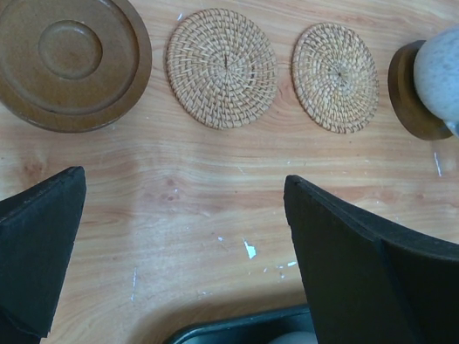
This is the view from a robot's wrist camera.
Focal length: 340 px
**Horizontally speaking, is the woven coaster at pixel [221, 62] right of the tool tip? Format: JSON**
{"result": true}

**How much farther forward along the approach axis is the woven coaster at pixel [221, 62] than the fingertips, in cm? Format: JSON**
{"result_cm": 13.8}

